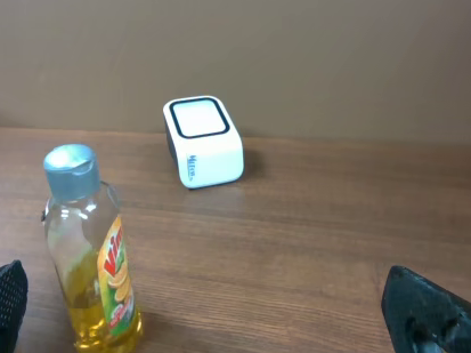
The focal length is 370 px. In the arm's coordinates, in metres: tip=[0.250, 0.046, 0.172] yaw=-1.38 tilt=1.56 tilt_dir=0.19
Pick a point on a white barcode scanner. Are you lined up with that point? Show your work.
White barcode scanner: pixel (204, 141)
Going straight down, the gripper lands: below the image
Offset right in the image ≈ -0.006 m
Offset up in the image ≈ 0.369 m
Image right, in the arm's axes = (cos(yaw), sin(yaw)) = (cos(-1.38), sin(-1.38)) = (0.190, -0.982)
Image up, in the arm's axes = (-sin(yaw), cos(yaw)) = (0.982, 0.190)
Move = offset right · image right + offset up · image up = -0.006 · (0.190, -0.982) + 0.369 · (0.982, 0.190) = (0.361, 0.076) m
Target = tip + move = (0.250, 0.046) + (0.361, 0.076) = (0.611, 0.122) m
Distance to move = √(0.361² + 0.076²) = 0.369 m
Lined up (within 0.02 m)? 0.369 ≥ 0.02, so no
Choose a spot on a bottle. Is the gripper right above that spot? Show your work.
Bottle: pixel (83, 223)
Going straight down, the gripper lands: below the image
Offset right in the image ≈ -0.077 m
Offset up in the image ≈ 0.114 m
Image right, in the arm's axes = (cos(yaw), sin(yaw)) = (cos(-1.38), sin(-1.38)) = (0.190, -0.982)
Image up, in the arm's axes = (-sin(yaw), cos(yaw)) = (0.982, 0.190)
Move = offset right · image right + offset up · image up = -0.077 · (0.190, -0.982) + 0.114 · (0.982, 0.190) = (0.097, 0.097) m
Target = tip + move = (0.250, 0.046) + (0.097, 0.097) = (0.347, 0.143) m
Distance to move = √(0.097² + 0.097²) = 0.137 m
Lined up (within 0.02 m)? 0.137 ≥ 0.02, so no
